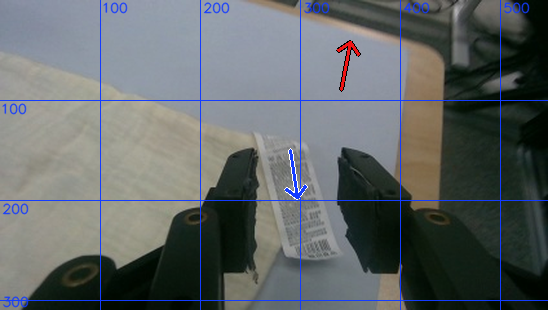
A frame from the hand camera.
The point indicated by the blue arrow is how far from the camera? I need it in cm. 17
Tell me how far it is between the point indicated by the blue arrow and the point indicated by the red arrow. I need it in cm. 15
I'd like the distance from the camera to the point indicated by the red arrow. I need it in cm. 24
